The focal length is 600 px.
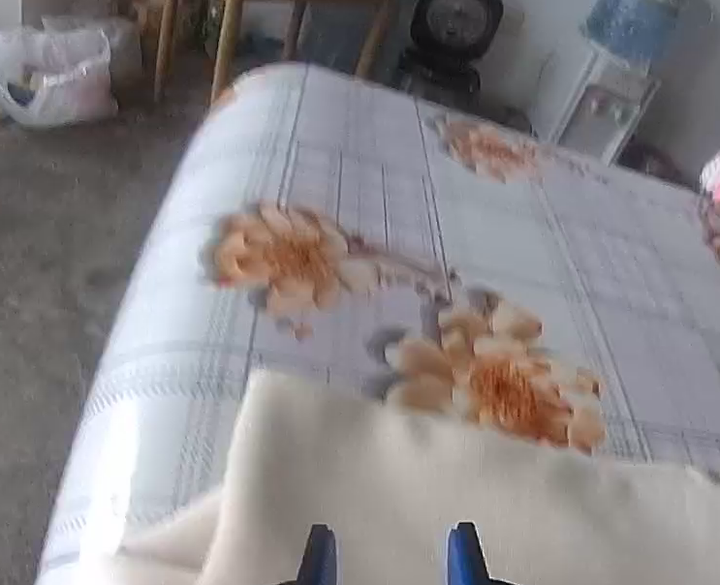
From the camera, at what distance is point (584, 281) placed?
0.381 metres

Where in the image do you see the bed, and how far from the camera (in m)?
(486,234), 0.387 m

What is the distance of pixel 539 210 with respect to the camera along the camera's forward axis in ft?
1.437

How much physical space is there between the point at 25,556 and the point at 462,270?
604mm

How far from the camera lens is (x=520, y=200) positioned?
438 millimetres

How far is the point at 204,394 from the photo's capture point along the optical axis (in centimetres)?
23.3

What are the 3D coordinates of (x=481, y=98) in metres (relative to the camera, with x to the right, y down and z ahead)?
(0.394, -0.665, 1.912)

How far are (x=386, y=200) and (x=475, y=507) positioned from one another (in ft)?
0.777

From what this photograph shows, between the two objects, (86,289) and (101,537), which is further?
(86,289)

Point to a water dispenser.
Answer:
(641, 4)

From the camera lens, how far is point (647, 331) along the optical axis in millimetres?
362

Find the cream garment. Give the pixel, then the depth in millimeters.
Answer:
(583, 544), 178 millimeters

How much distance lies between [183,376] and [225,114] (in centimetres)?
27.7

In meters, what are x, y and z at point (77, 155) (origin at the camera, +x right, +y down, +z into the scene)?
(-0.604, -0.315, 1.163)

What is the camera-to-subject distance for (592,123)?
1.745 metres

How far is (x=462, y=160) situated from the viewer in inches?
18.18

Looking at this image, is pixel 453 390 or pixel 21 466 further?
pixel 21 466

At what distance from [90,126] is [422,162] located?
110.0cm

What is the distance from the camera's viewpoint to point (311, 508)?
0.170 m

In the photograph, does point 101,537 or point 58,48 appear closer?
point 101,537

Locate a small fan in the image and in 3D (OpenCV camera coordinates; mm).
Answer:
(462,17), at (281, -808, 1587)
